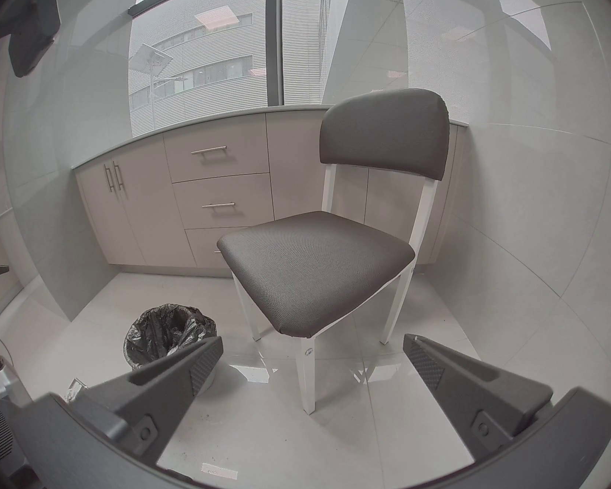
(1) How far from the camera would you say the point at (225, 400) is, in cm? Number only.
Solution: 47.9
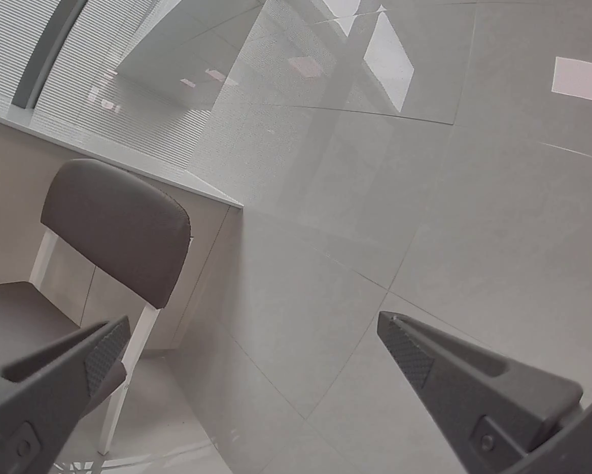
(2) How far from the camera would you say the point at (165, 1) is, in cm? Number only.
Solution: 76.9
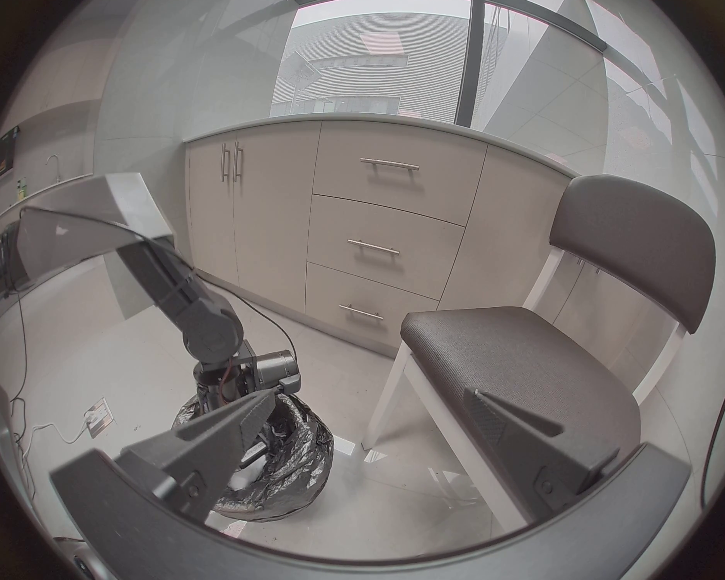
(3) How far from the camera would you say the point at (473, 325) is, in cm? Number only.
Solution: 26.3
